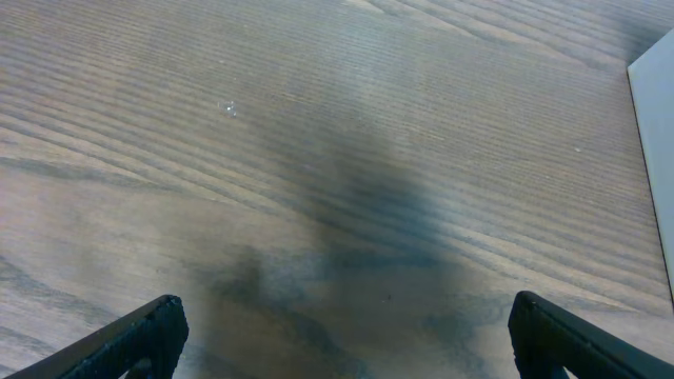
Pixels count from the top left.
In the image from the wrist camera, what shift lines the gripper up on the container @ <658, 126>? Right by 8.2 inches / up by 0.5 inches
What's the remaining forward stroke to the container @ <658, 126>? 5.7 inches
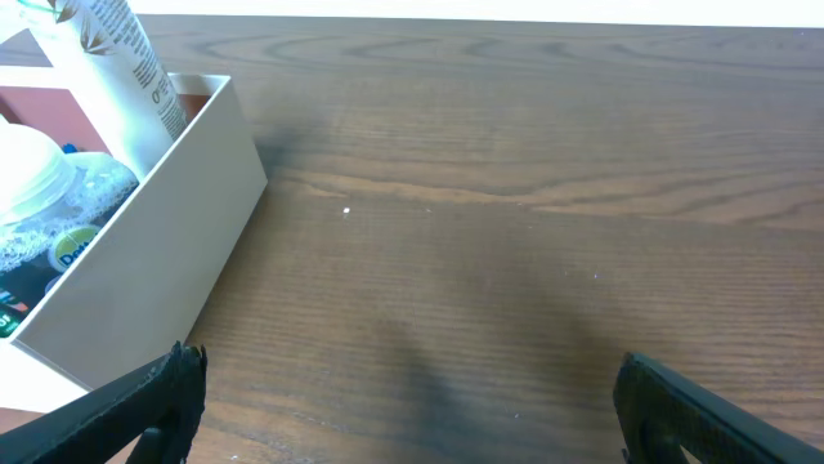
What's the remaining forward stroke to the container @ <142, 245>? 4.2 inches
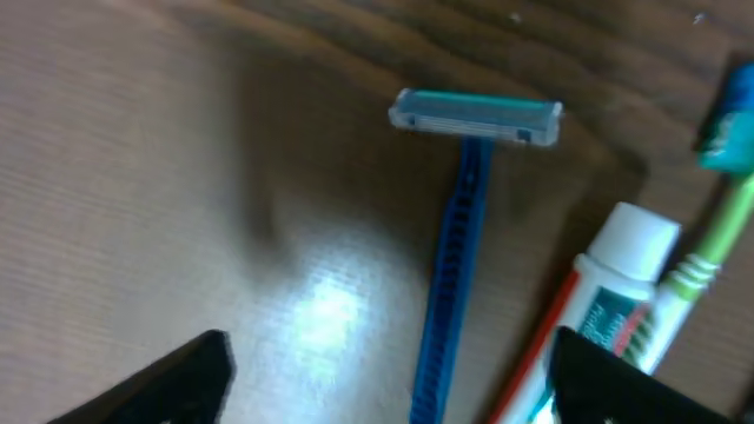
What's the remaining forward stroke to the toothpaste cap @ <630, 242>? 0.8 inches
